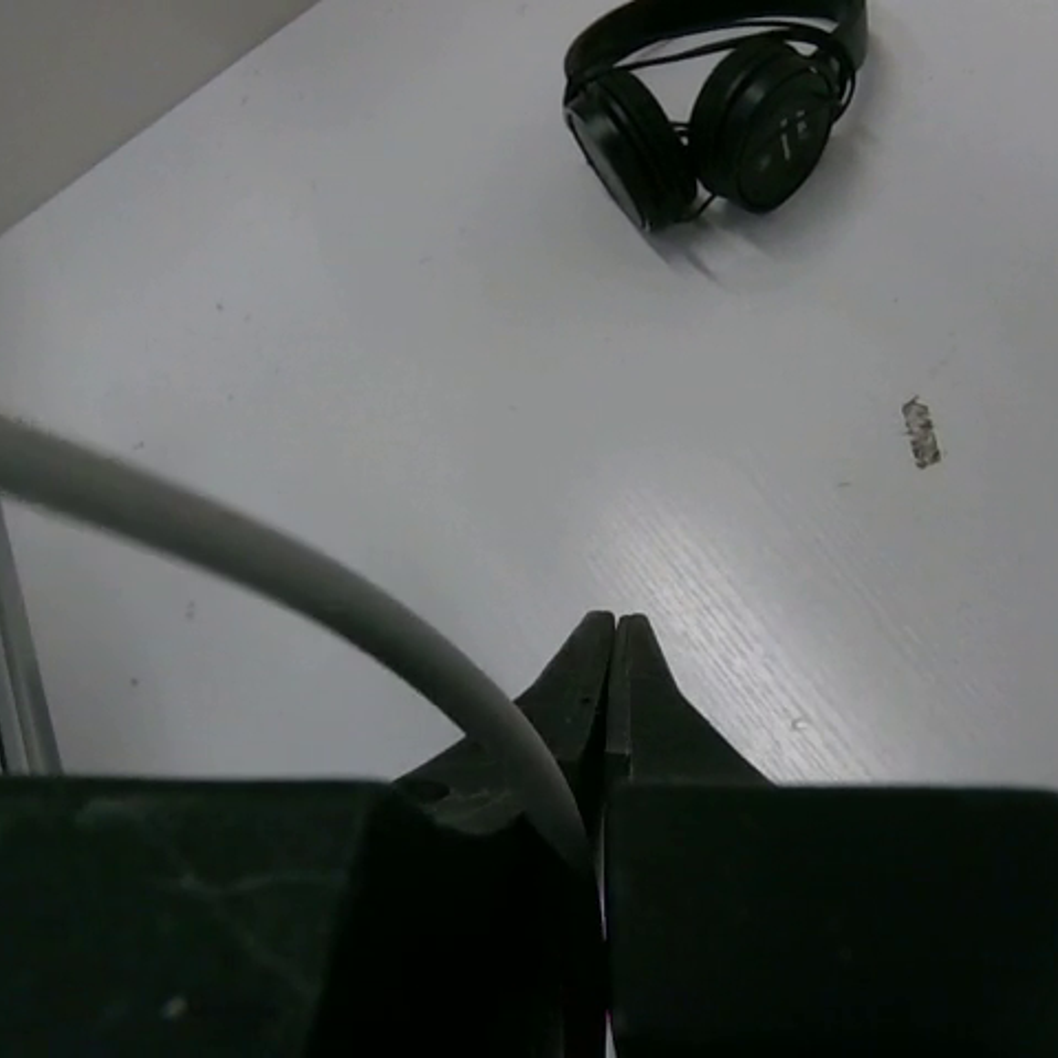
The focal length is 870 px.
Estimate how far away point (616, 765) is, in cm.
8.3
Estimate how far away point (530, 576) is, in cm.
35.9
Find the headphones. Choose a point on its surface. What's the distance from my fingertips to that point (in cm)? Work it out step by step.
Where the fingertips would meet: pixel (615, 634), depth ≈ 14.9 cm
Headphones: pixel (770, 104), depth ≈ 35.4 cm
Ahead = object depth - fingertip depth = 35.4 - 14.9 = 20.5 cm
Right of the fingertips ≈ 5.5 cm
Down from the fingertips ≈ -19.1 cm
Straight-line distance = √(ahead² + right² + down²) = √(20.5² + 5.5² + (-19.1)²) = 28.6 cm
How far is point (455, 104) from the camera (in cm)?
50.8
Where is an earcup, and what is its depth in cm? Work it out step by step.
Location: (622, 131)
Edge pixels: (593, 82), (676, 220)
Span in pixels = √((676 - 593)² + (220 - 82)²) = 161 px
Actual span ≈ 7.0 cm
Distance = focal length × actual span / span in pixels = 870 × 7.0 / 161 = 37.8 cm
